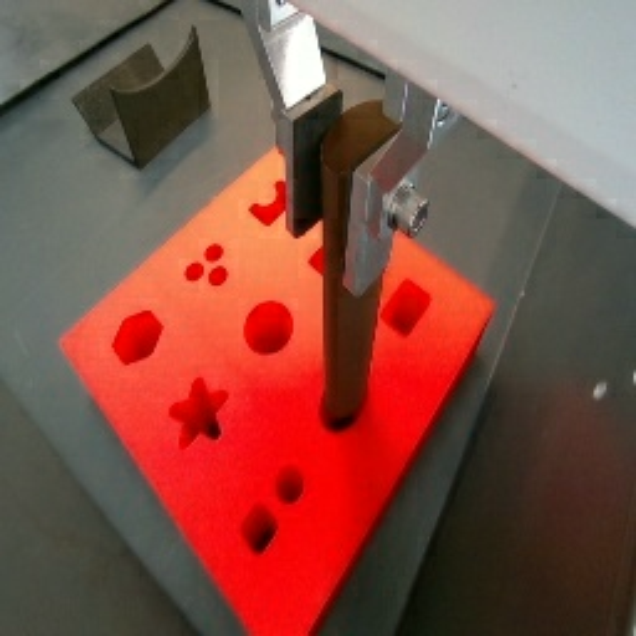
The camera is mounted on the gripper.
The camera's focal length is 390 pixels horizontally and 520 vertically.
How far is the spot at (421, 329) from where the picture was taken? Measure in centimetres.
27.8 cm
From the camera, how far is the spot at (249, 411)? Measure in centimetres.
25.3 cm
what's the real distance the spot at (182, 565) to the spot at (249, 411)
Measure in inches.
3.6 in
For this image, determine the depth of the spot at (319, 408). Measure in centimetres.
25.2 cm
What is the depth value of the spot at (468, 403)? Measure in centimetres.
30.4 cm
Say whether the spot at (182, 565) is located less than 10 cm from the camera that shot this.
no
